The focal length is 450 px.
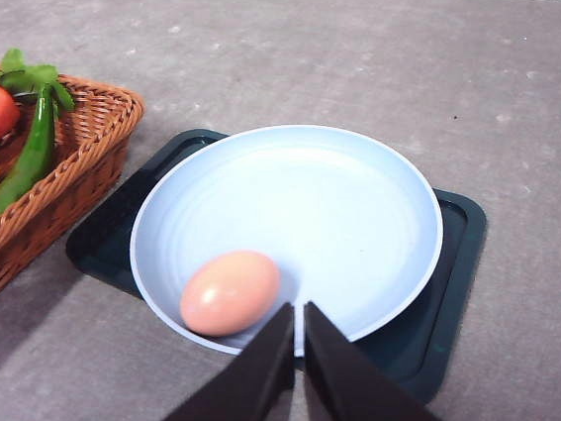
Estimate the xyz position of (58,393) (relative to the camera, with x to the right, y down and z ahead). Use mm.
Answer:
(-124, 102, 257)

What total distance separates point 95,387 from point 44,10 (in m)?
0.610

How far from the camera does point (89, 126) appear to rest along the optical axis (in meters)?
0.384

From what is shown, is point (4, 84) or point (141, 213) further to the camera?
point (4, 84)

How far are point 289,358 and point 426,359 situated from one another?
0.174m

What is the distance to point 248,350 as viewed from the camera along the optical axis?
0.094 meters

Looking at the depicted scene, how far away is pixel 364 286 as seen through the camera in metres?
0.274

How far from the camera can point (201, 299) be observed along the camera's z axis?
0.240 m

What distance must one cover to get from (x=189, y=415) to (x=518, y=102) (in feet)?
1.396

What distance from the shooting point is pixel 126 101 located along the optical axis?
1.161 ft

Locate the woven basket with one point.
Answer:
(91,139)

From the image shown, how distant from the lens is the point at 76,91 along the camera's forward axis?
0.376 m

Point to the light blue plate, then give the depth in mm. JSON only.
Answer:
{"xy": [327, 209], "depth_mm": 322}

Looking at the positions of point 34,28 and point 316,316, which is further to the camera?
point 34,28

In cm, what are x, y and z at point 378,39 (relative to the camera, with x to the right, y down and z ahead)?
(11.3, -19.7, 51.1)

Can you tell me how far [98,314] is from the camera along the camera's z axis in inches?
11.43

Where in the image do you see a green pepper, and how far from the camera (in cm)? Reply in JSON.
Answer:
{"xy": [26, 159], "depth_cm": 35.0}

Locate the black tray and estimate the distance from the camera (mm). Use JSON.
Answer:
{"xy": [448, 297], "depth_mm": 266}

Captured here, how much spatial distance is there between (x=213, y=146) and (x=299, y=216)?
0.295 ft

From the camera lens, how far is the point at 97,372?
263 millimetres

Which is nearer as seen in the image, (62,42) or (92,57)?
(92,57)

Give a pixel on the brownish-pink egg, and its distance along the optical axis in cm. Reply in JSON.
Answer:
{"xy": [231, 293], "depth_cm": 24.1}
